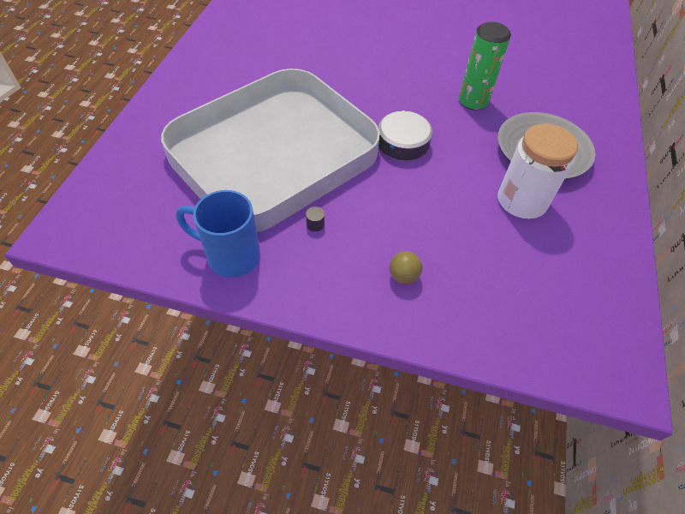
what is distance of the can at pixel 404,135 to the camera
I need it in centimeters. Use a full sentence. The depth at the can at pixel 404,135 is 77.8 cm.
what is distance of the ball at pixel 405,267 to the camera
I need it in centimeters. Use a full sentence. The depth at the ball at pixel 405,267 is 63.4 cm.
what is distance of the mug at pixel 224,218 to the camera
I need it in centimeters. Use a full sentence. The depth at the mug at pixel 224,218 is 66.5 cm.
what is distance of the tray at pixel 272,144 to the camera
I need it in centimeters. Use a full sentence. The depth at the tray at pixel 272,144 is 80.4 cm.
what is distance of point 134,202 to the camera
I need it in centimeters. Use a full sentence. The depth at point 134,202 is 73.1 cm.
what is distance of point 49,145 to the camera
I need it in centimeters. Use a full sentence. The depth at point 49,145 is 172.6 cm.
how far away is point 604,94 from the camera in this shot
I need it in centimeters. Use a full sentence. From where the picture was taken, point 604,94 is about 90.8 cm away.
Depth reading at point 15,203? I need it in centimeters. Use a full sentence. The photo places point 15,203 at a depth of 157.6 cm.
